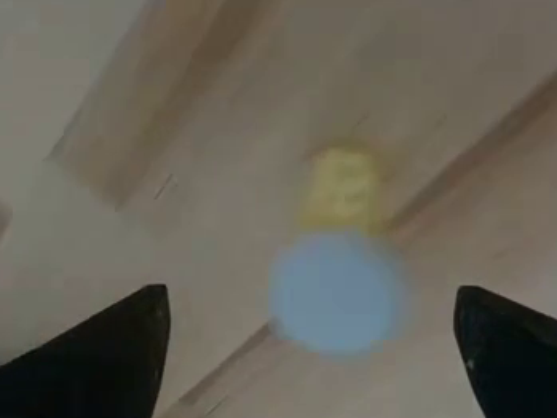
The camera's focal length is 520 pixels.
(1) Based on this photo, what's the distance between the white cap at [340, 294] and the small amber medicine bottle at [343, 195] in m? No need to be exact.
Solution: approximately 0.06 m
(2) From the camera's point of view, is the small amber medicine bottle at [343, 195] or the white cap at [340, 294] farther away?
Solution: the small amber medicine bottle
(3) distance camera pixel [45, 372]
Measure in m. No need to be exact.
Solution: approximately 0.07 m
